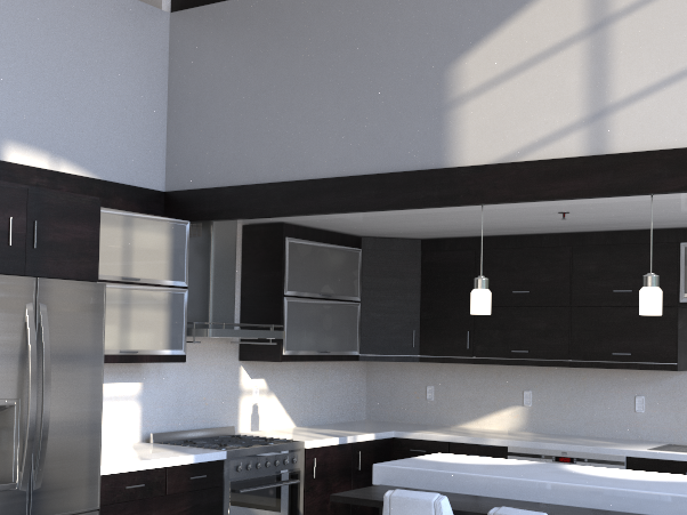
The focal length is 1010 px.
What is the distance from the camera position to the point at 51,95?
218 inches

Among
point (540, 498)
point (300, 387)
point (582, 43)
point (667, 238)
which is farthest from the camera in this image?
point (300, 387)

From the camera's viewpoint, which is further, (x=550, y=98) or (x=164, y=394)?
(x=164, y=394)

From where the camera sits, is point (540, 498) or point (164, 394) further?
point (164, 394)

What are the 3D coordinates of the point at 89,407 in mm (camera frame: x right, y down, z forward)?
(-1203, 710, 4797)

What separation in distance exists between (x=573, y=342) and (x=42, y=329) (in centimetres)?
364

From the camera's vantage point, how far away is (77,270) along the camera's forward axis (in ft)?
15.9

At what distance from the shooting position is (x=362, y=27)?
18.0 ft

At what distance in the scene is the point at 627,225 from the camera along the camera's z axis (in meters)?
6.39

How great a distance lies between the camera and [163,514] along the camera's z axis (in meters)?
5.20

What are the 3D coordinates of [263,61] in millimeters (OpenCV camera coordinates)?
(-458, -1119, 5861)

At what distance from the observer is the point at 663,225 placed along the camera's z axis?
20.8 feet

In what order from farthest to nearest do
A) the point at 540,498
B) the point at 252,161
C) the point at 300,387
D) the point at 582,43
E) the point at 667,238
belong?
the point at 300,387 → the point at 667,238 → the point at 252,161 → the point at 582,43 → the point at 540,498

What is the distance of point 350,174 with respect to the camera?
5451mm

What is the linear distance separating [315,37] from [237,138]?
75 centimetres

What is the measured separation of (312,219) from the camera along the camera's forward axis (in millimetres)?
6505

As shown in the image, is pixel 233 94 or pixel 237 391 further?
pixel 237 391

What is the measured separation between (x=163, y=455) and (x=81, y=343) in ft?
3.01

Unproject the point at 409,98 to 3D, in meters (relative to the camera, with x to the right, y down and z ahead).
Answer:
(0.34, -0.82, 5.28)

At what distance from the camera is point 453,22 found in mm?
5172

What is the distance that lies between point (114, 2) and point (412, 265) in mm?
2813

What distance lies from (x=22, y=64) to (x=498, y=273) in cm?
344

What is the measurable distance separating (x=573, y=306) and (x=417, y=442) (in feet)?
4.67
